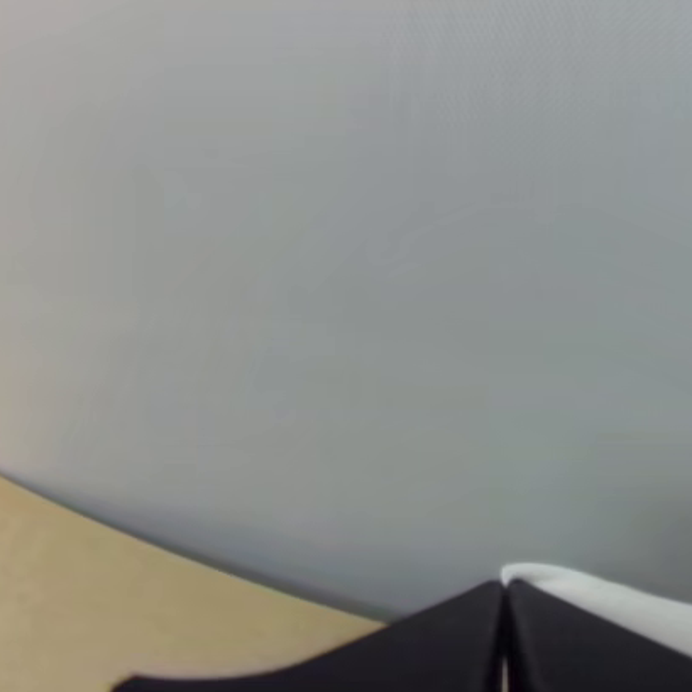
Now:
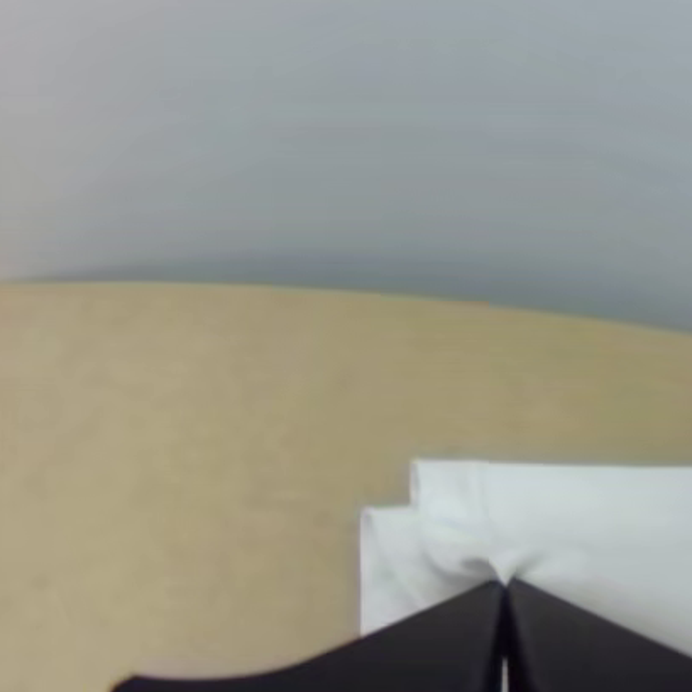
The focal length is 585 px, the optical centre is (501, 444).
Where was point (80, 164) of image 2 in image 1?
[46, 344]
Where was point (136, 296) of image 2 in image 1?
[126, 562]
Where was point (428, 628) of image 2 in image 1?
on the gripper
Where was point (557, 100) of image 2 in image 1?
out of view
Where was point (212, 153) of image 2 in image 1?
[241, 383]
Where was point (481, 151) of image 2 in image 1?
out of view
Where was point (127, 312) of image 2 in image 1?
[111, 588]
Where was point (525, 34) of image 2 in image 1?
out of view
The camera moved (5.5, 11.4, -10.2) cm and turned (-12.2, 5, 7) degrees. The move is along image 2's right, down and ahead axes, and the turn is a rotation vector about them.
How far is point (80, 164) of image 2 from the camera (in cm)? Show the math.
Same point in image 1: (46, 344)
Lens distortion: too large to triangulate
Estimated depth: about 24.4 cm
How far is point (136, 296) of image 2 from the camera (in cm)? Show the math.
Same point in image 1: (126, 562)
Lens distortion: too large to triangulate
Estimated depth: about 29.3 cm
